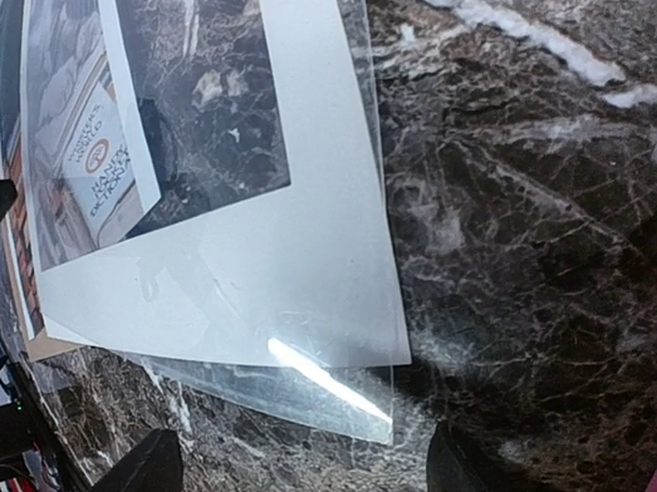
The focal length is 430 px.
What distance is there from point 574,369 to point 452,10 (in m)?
0.082

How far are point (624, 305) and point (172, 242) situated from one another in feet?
0.471

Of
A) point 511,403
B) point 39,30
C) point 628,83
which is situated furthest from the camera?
point 39,30

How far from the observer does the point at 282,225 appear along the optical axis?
121 millimetres

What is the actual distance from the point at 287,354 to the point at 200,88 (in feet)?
0.305

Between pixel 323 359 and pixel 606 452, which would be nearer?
pixel 606 452

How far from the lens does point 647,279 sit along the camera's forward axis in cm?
6.8

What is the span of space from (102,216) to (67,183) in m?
0.055

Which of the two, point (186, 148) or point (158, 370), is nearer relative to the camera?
point (186, 148)

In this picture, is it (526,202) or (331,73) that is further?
(331,73)

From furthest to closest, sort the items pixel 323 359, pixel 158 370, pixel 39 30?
pixel 39 30 → pixel 158 370 → pixel 323 359

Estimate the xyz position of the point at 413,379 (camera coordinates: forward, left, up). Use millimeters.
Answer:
(102, -21, -33)

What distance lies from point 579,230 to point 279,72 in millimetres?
88

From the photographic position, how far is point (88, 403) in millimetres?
256

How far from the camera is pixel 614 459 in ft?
0.238

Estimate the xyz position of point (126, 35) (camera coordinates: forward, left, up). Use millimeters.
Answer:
(165, 91, 96)

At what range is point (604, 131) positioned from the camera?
2.72 inches

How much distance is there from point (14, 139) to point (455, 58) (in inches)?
14.77

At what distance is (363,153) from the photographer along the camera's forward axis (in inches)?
4.03

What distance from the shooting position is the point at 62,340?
26.3cm

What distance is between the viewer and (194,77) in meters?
0.139

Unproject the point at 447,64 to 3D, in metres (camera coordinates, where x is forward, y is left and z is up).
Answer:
(0.087, -0.027, 0.040)

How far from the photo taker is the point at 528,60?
0.076 m
